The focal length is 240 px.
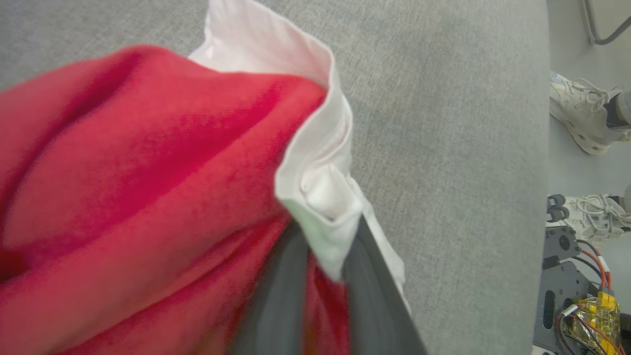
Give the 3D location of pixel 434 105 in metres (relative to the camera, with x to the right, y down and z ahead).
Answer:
(0.078, -0.042, 0.155)

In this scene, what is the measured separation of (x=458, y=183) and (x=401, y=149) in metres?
0.043

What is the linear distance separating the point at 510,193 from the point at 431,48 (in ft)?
0.377

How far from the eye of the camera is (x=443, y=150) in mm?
147

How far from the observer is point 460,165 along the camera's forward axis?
14.9 cm

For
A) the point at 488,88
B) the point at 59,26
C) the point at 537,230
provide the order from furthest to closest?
the point at 488,88 > the point at 537,230 > the point at 59,26

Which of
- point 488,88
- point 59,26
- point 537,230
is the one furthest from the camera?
point 488,88

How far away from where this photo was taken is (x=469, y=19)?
196 millimetres

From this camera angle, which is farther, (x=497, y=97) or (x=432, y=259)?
(x=497, y=97)

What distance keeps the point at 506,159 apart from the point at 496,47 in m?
0.101

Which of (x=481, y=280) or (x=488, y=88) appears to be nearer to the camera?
(x=481, y=280)

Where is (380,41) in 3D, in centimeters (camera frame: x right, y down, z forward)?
(4.3, -8.4, 15.6)

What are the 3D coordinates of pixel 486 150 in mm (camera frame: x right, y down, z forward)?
(116, -13, 161)

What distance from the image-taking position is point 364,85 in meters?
0.141

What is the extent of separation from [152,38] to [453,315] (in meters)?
0.205

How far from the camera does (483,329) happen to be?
127mm

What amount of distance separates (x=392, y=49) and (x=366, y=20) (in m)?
0.026

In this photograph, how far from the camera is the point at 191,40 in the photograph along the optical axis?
11.7cm

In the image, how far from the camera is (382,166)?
0.423ft

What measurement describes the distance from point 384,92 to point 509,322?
0.506 feet

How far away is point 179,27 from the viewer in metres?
0.118

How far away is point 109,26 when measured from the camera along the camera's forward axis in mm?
109

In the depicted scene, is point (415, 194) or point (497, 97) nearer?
point (415, 194)
